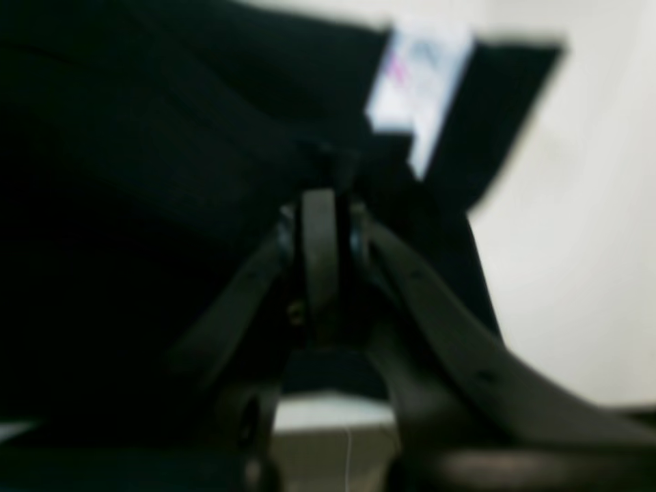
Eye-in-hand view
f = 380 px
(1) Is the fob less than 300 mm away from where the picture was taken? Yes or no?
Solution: I can't tell, because I don't see any fob.
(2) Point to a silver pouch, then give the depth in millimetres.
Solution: The camera can't see the silver pouch from here.
(3) Point to a white tag, then give the depth in millimetres.
Solution: (421, 85), 178 mm
